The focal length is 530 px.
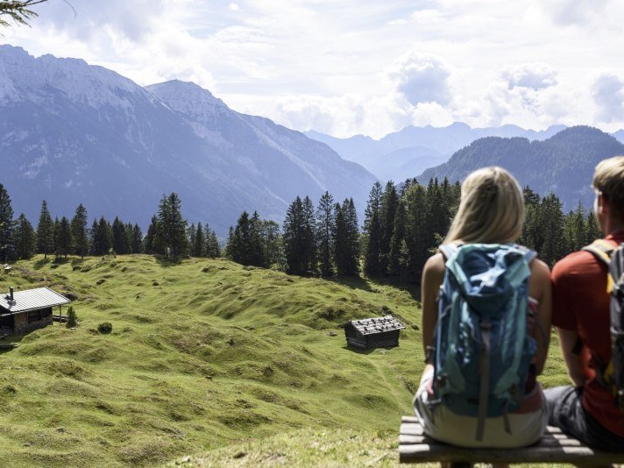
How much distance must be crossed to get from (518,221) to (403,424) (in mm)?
2838

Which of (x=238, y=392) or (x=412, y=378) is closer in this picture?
(x=238, y=392)

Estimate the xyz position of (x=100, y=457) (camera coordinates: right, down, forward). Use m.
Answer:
(-8.55, 9.10, 22.36)

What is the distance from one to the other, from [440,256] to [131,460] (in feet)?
69.4

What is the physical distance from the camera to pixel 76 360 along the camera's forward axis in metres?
43.3

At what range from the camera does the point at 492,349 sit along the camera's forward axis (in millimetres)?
4804

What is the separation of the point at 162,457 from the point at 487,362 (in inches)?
852

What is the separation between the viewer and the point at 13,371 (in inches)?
1338

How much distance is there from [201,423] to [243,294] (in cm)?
5030

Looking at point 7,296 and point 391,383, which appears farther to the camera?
point 7,296

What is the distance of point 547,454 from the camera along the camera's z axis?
5.43m

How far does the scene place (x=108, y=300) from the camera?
75.3 m

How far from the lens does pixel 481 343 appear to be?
4.78 meters

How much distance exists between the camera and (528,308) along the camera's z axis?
5064 mm

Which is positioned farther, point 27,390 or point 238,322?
point 238,322

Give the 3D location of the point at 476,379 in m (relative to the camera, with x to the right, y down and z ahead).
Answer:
(1.54, 1.36, 4.87)

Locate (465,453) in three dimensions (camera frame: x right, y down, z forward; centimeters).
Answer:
(161, 230, 547)

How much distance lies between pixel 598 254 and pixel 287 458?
10858 mm

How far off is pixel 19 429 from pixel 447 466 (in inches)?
952

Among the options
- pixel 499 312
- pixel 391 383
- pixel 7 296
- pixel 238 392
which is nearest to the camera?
pixel 499 312

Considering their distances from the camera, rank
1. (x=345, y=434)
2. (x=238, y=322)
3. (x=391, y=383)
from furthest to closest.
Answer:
(x=238, y=322) → (x=391, y=383) → (x=345, y=434)

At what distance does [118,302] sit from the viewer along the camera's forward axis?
72914 millimetres

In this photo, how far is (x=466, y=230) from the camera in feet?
18.8
